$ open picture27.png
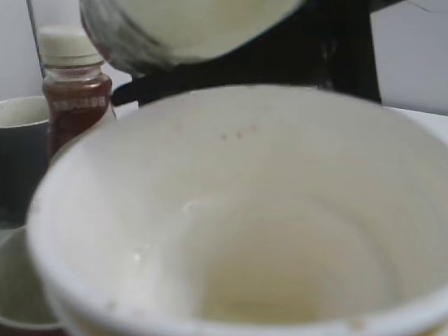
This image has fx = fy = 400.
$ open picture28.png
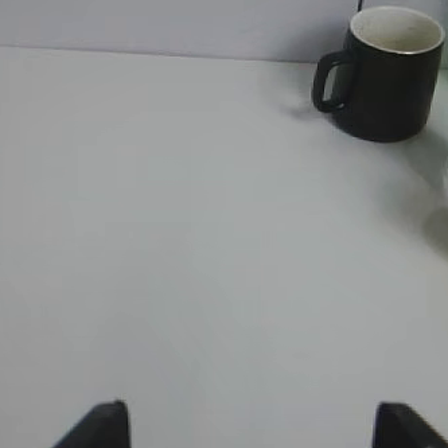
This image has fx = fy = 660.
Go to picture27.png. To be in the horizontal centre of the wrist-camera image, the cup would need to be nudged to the right.
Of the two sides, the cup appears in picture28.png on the right.
